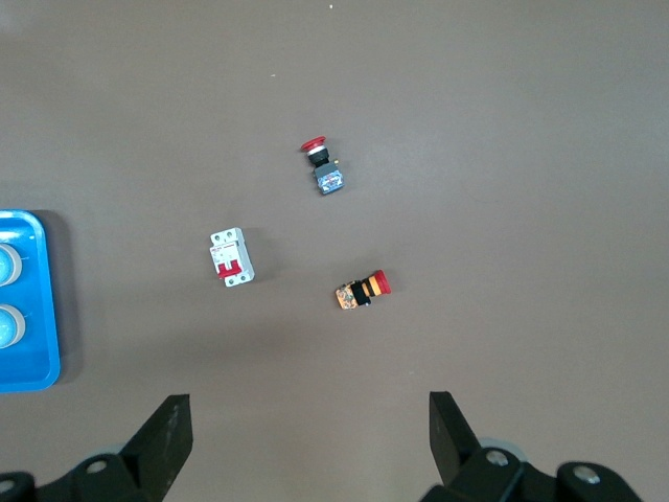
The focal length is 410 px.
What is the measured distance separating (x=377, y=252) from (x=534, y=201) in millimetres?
252

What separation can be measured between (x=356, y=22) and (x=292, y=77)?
0.12 m

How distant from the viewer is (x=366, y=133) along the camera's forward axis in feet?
1.95

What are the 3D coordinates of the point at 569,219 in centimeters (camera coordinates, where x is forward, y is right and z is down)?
(61.8, 35.8, -5.2)

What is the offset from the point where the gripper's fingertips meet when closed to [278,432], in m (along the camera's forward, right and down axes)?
(0.473, -0.081, 0.225)

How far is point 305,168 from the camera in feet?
1.96

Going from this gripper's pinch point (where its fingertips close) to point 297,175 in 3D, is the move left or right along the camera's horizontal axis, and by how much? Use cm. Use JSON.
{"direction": "left", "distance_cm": 4.7}

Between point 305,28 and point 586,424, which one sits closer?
point 305,28

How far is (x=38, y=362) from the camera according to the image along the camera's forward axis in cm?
60.3

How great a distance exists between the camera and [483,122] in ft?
1.97

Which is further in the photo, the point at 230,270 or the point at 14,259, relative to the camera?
the point at 14,259

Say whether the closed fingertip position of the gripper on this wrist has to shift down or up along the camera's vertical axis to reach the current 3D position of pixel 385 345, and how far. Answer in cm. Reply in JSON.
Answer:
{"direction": "down", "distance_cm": 8.5}

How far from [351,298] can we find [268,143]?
0.843ft

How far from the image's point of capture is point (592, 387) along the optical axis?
2.127ft

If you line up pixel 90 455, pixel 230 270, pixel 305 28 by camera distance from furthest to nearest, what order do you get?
pixel 90 455
pixel 305 28
pixel 230 270

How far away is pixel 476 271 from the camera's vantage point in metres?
0.62

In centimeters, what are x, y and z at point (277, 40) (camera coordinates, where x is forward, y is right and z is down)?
(57.7, -8.5, -30.5)

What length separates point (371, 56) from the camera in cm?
58.4

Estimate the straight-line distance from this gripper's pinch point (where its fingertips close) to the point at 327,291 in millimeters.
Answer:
453

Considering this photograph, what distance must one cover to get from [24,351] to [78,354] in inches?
3.10

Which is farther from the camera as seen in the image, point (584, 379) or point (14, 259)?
point (584, 379)

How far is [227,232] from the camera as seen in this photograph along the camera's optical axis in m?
0.56

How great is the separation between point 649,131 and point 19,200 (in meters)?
0.94

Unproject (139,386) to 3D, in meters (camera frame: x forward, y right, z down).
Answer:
(0.620, -0.305, 0.207)

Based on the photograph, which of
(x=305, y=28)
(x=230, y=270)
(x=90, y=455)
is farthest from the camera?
(x=90, y=455)

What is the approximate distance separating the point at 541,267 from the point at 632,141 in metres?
0.23

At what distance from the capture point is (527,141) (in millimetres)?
604
